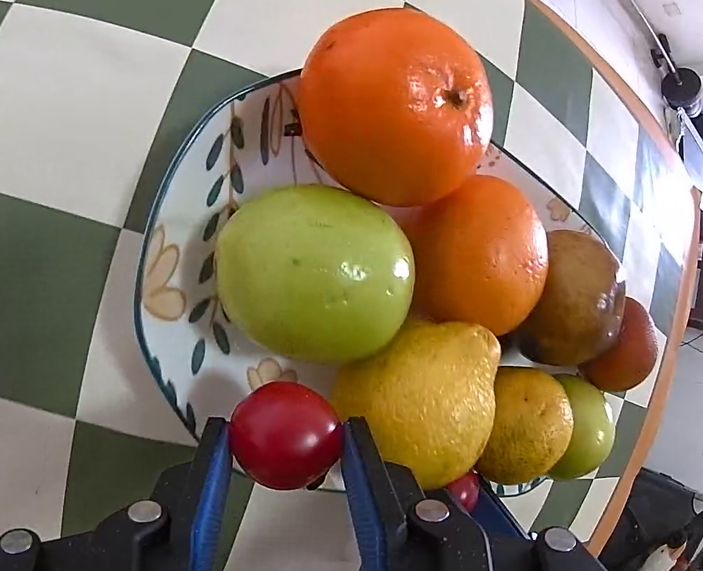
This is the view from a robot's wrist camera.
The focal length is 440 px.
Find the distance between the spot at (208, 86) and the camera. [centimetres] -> 14.6 cm
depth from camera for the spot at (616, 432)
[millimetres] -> 333 mm
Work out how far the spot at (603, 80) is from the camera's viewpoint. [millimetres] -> 270 mm
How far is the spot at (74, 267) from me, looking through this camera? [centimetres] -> 13.1 cm
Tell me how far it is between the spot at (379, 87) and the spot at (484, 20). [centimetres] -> 16.3 cm
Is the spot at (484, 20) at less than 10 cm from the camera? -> No
